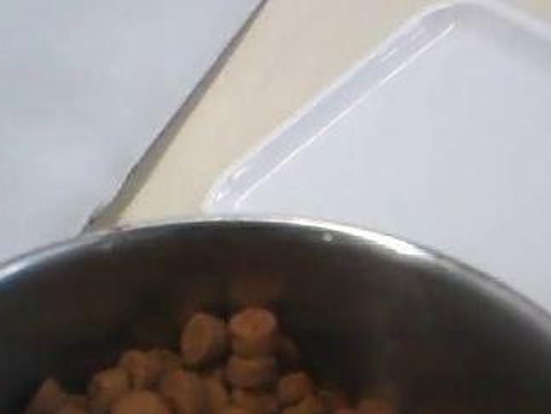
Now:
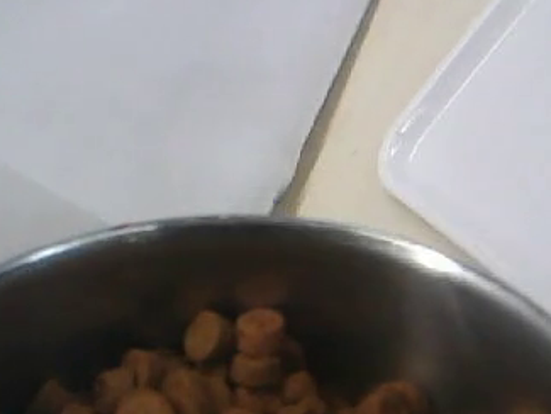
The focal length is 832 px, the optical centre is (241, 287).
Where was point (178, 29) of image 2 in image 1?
[26, 20]
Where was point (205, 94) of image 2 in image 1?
[40, 93]
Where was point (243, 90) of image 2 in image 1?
[80, 101]
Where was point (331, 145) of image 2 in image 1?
[159, 178]
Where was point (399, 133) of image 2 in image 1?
[228, 181]
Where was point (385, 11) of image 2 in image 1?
[236, 63]
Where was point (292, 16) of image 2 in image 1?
[145, 41]
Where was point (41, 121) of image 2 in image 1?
out of view
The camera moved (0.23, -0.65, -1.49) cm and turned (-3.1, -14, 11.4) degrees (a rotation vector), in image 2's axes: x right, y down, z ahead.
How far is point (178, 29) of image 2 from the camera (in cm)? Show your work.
In image 1: (26, 20)
Lens distortion: small
Corrected for the turn = (26, 20) rotated by (3.1, 14, -11.4) degrees = (179, 8)
Disparity in y = 8 - 29 = -21 px
Pixels from centre = 8 - 287 = -279 px
Depth = (focal length · move down - pixels from centre · move ahead) / disparity = (832 · (-0.65) - (-279) · (-1.49)) / (-21) = (-540.8 - 415.71) / (-21) = -956.51 / (-21) = 45.5 cm
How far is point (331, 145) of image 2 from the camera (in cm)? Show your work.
In image 1: (159, 178)
Lens distortion: small
Corrected for the turn = (159, 178) rotated by (3.1, 14, -11.4) degrees = (337, 130)
Disparity in y = 130 - 145 = -15 px
Pixels from centre = 130 - 287 = -157 px
Depth = (focal length · move down - pixels from centre · move ahead) / disparity = (832 · (-0.65) - (-157) · (-1.49)) / (-15) = (-540.8 - 233.93) / (-15) = -774.73 / (-15) = 51.6 cm
